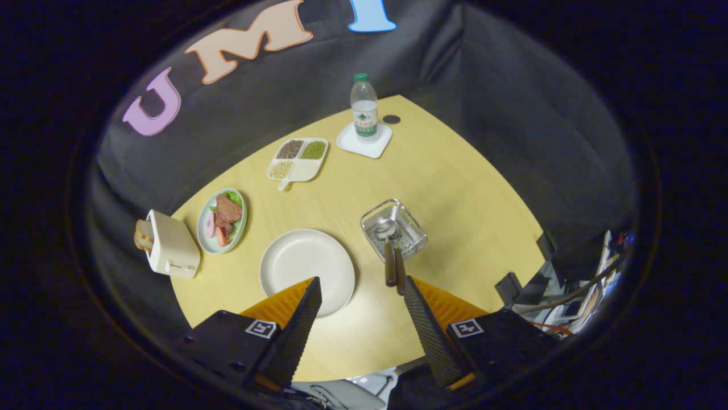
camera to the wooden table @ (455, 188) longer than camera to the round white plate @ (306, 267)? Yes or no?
Yes.

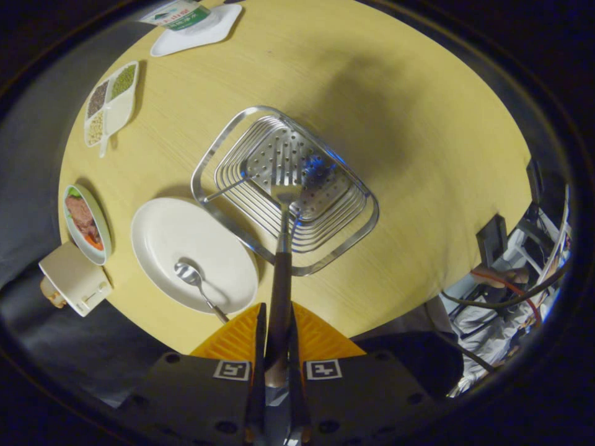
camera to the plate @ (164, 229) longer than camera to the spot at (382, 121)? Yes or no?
Yes.

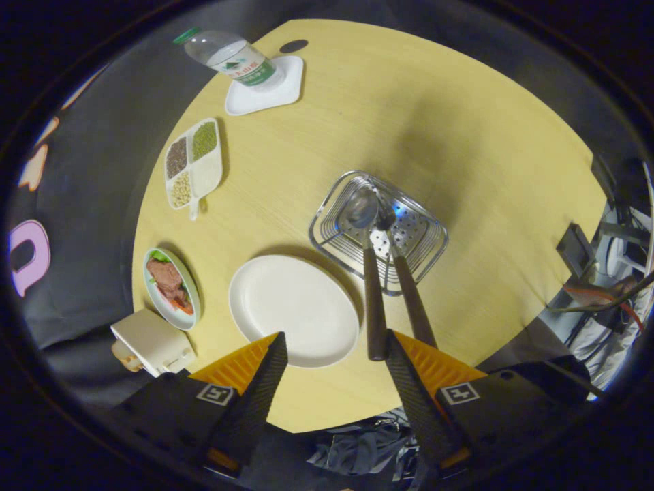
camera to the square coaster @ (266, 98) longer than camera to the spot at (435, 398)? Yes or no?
Yes.

